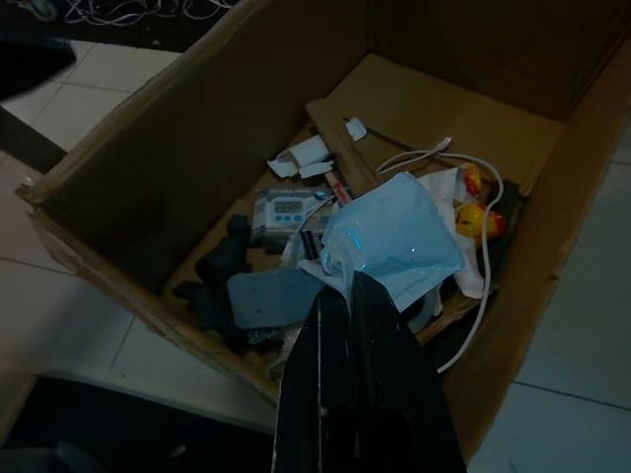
The point at [162, 317] sits 23.2 centimeters from the camera.
The depth of the point at [382, 196] is 12.7 centimeters.
The depth of the point at [593, 79] is 41.9 centimeters.
From the camera's viewpoint, the closer of the point at [426, 196] and the point at [334, 81] is the point at [426, 196].
The range from the camera to the point at [358, 386] is 7.0 centimeters.
